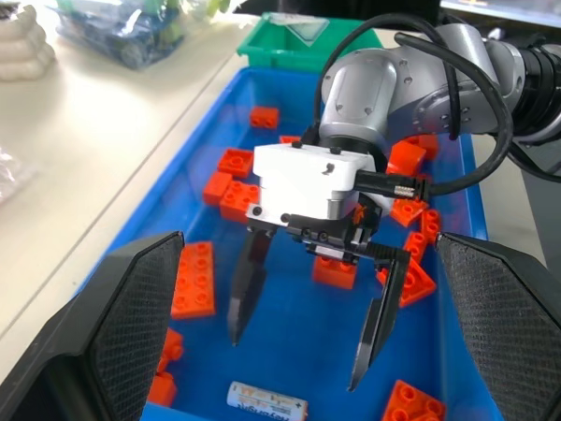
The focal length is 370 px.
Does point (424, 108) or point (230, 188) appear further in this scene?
point (230, 188)

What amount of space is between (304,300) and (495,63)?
0.199 meters

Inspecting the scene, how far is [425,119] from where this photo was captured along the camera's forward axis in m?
0.233

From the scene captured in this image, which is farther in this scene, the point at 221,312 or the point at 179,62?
the point at 179,62

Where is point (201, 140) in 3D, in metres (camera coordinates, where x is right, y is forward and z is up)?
(-0.067, 0.315, 0.059)

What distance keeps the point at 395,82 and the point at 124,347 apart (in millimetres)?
215

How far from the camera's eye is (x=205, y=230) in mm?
313

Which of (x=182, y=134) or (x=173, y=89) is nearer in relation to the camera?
(x=182, y=134)

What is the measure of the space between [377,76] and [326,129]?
0.147 feet

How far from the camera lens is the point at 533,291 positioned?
66mm

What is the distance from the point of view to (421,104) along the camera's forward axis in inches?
8.90

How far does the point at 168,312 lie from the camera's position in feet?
0.287

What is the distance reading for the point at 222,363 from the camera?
23.6 centimetres

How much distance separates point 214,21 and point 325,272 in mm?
576

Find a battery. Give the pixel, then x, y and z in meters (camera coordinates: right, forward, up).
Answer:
(266,401), at (-0.008, 0.218, -0.115)

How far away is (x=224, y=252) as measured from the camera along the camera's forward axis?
29.8 centimetres

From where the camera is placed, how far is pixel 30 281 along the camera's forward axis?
0.949 ft

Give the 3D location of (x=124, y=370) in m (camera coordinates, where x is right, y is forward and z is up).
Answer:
(-0.028, 0.065, -0.029)
